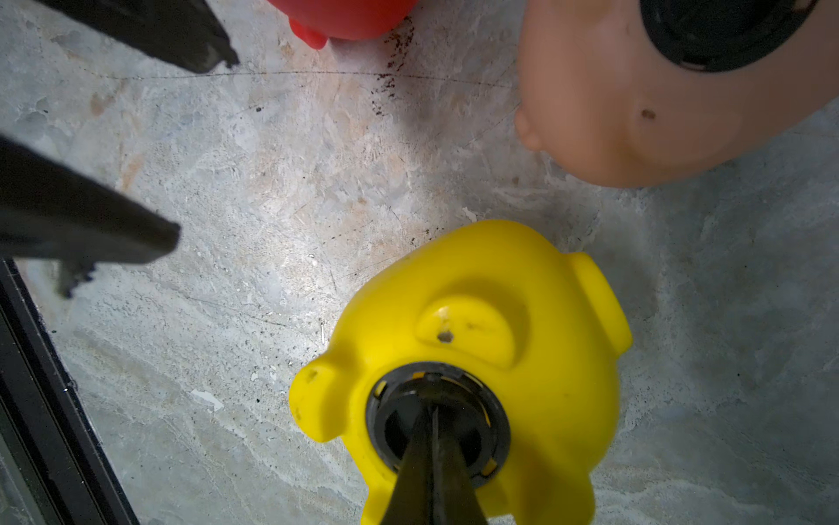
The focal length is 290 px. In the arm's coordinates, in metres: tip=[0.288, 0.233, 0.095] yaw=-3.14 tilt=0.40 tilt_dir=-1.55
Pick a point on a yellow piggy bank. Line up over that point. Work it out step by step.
Yellow piggy bank: pixel (558, 362)
Going straight down, the gripper lands at: (429, 335)
Offset right in the image ≈ 0.037 m
Offset up in the image ≈ 0.024 m, after correcting for the viewing angle (in raw pixels, the point is below the landing spot)
Image right, in the arm's axes = (cos(yaw), sin(yaw)) = (cos(-3.14), sin(-3.14)) = (-1.000, -0.002)
Image up, in the arm's axes = (-sin(yaw), cos(yaw)) = (0.002, -1.000)
Move = offset right × image right + offset up × image up = 0.037 × (-1.000, -0.002) + 0.024 × (0.002, -1.000) = (-0.037, -0.024) m
Target = tip + move = (0.288, 0.233) + (-0.037, -0.024) = (0.251, 0.209) m
Distance to move = √((-0.037)² + (-0.024)²) = 0.044 m
Lined up already (within 0.02 m)? 0.044 ≥ 0.02, so no
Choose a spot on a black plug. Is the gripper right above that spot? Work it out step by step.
Black plug: pixel (386, 423)
Going straight down, the gripper lands at: (429, 335)
Offset right in the image ≈ -0.013 m
Offset up in the image ≈ 0.004 m
Image right, in the arm's axes = (cos(yaw), sin(yaw)) = (cos(-3.14), sin(-3.14)) = (-1.000, -0.002)
Image up, in the arm's axes = (-sin(yaw), cos(yaw)) = (0.002, -1.000)
Move = offset right × image right + offset up × image up = -0.013 × (-1.000, -0.002) + 0.004 × (0.002, -1.000) = (0.013, -0.004) m
Target = tip + move = (0.288, 0.233) + (0.013, -0.004) = (0.301, 0.229) m
Distance to move = √(0.013² + (-0.004)²) = 0.014 m
Lined up (within 0.02 m)? 0.014 < 0.02, so yes
